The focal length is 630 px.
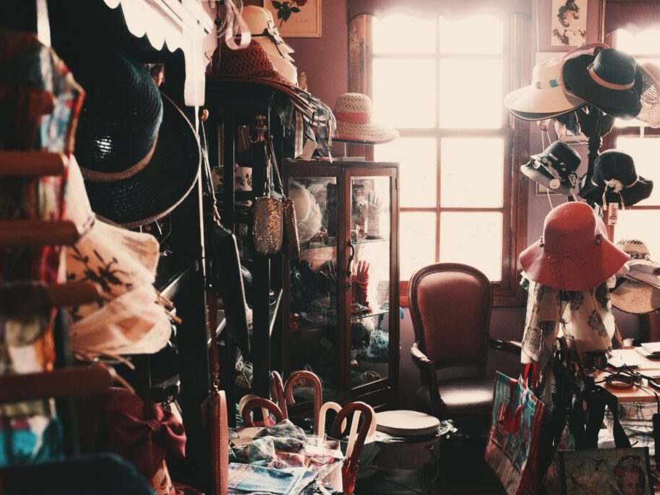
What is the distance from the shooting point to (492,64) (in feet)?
12.9

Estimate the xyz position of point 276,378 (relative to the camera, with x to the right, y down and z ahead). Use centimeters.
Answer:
(-19, 46, 225)

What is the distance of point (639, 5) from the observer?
3802 mm

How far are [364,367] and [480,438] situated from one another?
30.3 inches

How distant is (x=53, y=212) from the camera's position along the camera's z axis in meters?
0.48

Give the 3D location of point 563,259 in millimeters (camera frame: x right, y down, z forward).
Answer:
(912, 47, 2486)

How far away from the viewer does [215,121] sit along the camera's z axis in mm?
2258

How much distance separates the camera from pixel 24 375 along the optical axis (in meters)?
0.41

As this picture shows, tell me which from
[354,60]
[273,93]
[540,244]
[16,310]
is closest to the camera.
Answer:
[16,310]

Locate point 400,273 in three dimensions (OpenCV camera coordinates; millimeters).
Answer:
(452, 166, 4067)

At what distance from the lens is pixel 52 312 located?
460 millimetres

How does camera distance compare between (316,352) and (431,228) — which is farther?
(431,228)

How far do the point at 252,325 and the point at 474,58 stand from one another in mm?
2430

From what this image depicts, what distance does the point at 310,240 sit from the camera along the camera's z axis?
10.3 feet

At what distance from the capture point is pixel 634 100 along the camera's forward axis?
2.87 metres

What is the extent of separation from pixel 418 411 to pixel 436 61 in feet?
6.92

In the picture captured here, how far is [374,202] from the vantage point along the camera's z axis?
137 inches

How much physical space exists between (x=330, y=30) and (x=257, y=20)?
1410 mm

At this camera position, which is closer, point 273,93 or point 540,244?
point 273,93

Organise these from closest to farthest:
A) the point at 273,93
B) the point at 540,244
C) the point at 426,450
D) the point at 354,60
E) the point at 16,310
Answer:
the point at 16,310, the point at 273,93, the point at 540,244, the point at 426,450, the point at 354,60

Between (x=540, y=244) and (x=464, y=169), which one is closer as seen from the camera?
(x=540, y=244)

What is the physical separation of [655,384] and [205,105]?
6.52 ft
